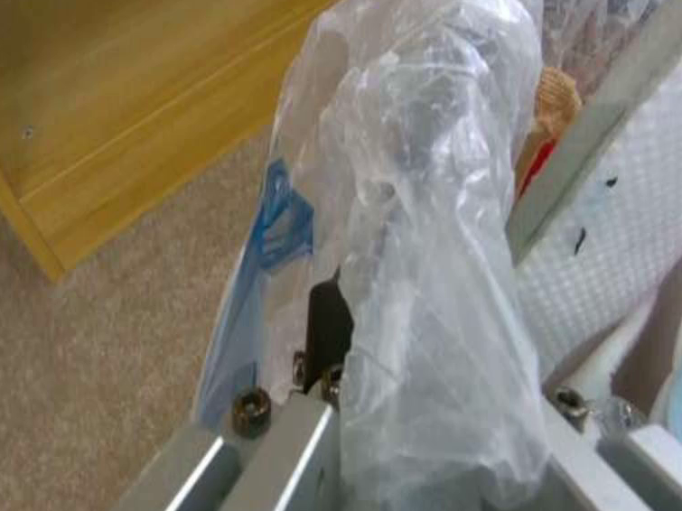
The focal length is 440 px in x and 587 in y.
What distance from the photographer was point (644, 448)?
3.15 inches

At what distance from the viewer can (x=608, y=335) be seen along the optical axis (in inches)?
5.87

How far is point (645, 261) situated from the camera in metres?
0.135

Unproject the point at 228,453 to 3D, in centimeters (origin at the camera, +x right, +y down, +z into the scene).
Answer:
(-2.2, 2.9, 8.5)

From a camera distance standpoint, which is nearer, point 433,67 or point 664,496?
point 664,496

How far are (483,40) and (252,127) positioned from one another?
50.8 cm

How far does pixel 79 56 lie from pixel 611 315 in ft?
1.882

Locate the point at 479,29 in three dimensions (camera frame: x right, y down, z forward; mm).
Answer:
(32, -39, 104)

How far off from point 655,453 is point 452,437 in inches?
1.42

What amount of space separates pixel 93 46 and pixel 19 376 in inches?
11.55

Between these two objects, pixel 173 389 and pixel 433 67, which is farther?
pixel 173 389

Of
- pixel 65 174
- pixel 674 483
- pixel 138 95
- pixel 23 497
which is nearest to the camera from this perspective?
pixel 674 483

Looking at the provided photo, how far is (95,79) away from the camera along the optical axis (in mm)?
500

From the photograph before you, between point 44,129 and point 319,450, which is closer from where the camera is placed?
point 319,450

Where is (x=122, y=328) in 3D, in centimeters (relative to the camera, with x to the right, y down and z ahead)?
(-22.7, 5.7, 45.4)

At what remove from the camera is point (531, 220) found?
0.395 feet

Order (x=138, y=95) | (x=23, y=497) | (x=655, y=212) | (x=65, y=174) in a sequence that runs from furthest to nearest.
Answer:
1. (x=138, y=95)
2. (x=65, y=174)
3. (x=23, y=497)
4. (x=655, y=212)

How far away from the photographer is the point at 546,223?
118 millimetres

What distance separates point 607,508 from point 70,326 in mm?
504

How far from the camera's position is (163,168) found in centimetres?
51.3

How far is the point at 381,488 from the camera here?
0.083 metres

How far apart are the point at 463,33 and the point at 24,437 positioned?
1.533ft

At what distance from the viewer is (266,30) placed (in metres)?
0.549
